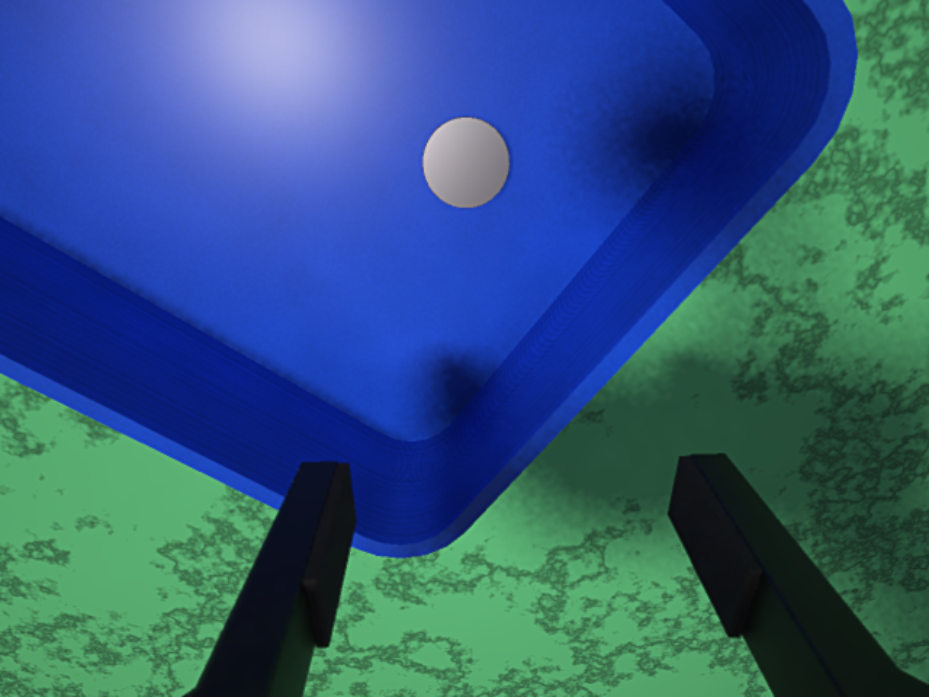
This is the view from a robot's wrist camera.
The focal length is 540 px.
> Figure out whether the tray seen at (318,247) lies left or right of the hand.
Left
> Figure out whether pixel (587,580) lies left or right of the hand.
Right
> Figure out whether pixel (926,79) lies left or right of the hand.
Right
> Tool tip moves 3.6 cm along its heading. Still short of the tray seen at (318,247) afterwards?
Yes
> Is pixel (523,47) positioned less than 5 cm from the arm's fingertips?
No
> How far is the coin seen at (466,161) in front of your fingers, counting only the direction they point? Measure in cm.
Approx. 7 cm
